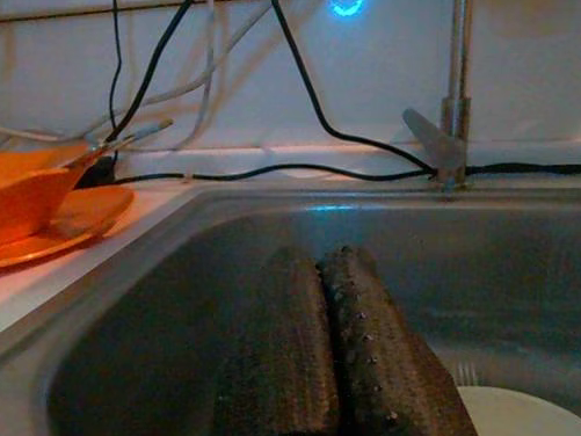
Input: Tell me the distance from the camera to the surface at (440,80). Report lengths in millimetres. Format: JSON
Output: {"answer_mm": 487}
Input: Identify the one closer to the camera: the surface at (229,191) or the surface at (361,350). Format: JSON
Output: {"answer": "surface at (361,350)"}
Input: Depth estimate for the surface at (70,35), please. Report lengths in millimetres. Format: JSON
Output: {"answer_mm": 552}
Input: Estimate depth: the surface at (300,129). Report lengths in millimetres. Format: JSON
Output: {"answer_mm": 546}
Input: Kindly provide the distance between the surface at (162,2) and the surface at (440,80). Report lengths in millimetres. Format: JSON
Output: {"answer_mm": 310}
